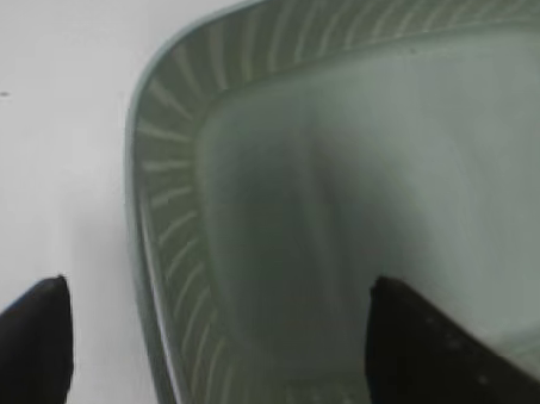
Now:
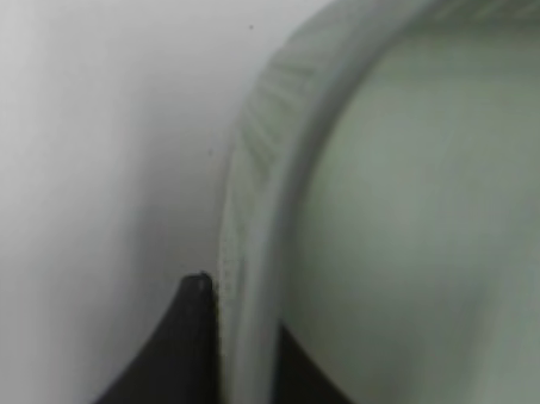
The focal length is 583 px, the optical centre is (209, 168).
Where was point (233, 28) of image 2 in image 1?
out of view
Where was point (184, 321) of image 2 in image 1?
on the gripper
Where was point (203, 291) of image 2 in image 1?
on the gripper
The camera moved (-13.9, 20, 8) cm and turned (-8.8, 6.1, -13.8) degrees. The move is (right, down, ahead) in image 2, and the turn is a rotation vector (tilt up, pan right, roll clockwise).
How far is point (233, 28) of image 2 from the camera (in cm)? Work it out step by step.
Same point in image 1: out of view, so can't triangulate
Depth ≈ 17.5 cm
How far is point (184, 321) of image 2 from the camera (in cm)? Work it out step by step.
Same point in image 1: it moves with the camera, so can't triangulate
Depth ≈ 9.7 cm
